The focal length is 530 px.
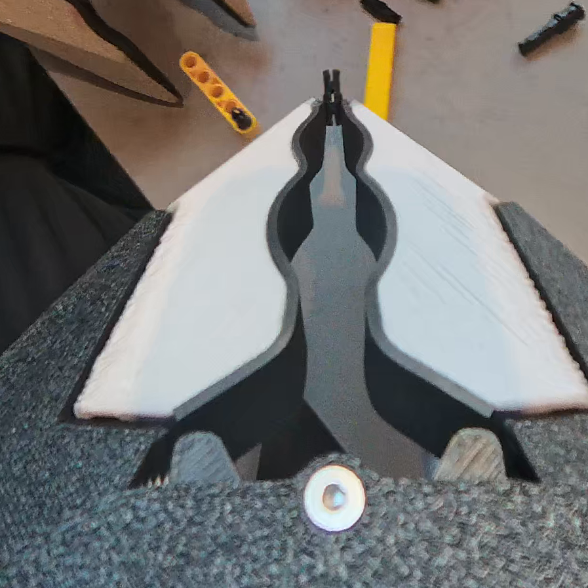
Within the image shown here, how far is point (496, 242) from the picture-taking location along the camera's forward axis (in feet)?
0.285

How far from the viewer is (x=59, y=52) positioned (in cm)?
16.2

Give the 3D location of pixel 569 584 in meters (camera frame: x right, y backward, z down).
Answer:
(0.024, -0.052, 0.024)

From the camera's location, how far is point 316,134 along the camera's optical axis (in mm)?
120

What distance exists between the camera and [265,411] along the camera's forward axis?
78 mm

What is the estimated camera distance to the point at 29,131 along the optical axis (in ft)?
1.222

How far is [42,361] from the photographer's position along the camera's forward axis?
3.00 inches

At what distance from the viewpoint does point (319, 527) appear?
0.058 metres

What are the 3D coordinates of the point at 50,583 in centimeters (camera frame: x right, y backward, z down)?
(-2.0, -5.6, 2.3)

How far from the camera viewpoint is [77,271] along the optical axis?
31.2 centimetres

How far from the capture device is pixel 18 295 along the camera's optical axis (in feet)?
1.011
